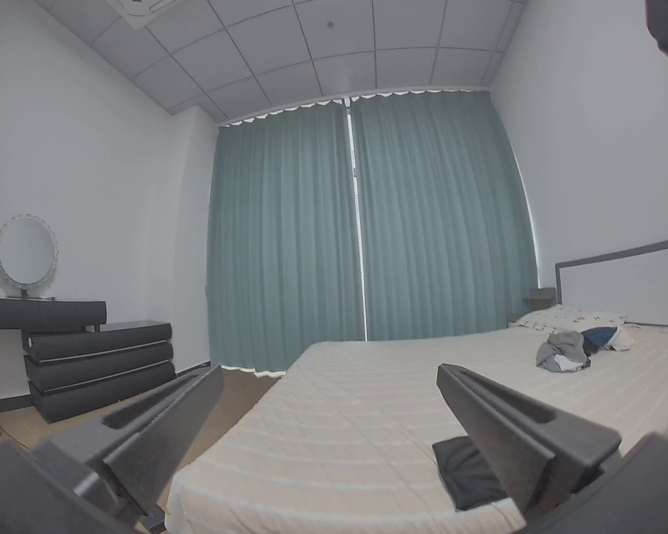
Looking at this photo, would you say the spot at pixel (321, 287) is nearer to the camera than the spot at pixel (429, 458)? Write 1 for yes and 0 for no.
Answer:
0
Does the spot at pixel (141, 98) fall at a range of less than 2.4 feet from the camera? Write 1 for yes and 0 for no.
Answer:
0
Find the distance between the spot at pixel (523, 187) and the camera. Use a full sentence.
Answer:
Looking through the camera, the spot at pixel (523, 187) is about 6.0 feet away.
is the spot at pixel (455, 185) further away than 9.1 feet from cam
Write 1 for yes and 0 for no.
Answer:
0
Please tell me the depth of the spot at pixel (229, 79) as seen from the camera. Use a full sentence.
Answer:
The spot at pixel (229, 79) is at a depth of 5.9 feet.
From the spot at pixel (523, 187), how far is the spot at pixel (321, 287)? Use a full sentence.
Answer:
The distance separating the spot at pixel (523, 187) and the spot at pixel (321, 287) is roughly 7.3 feet.
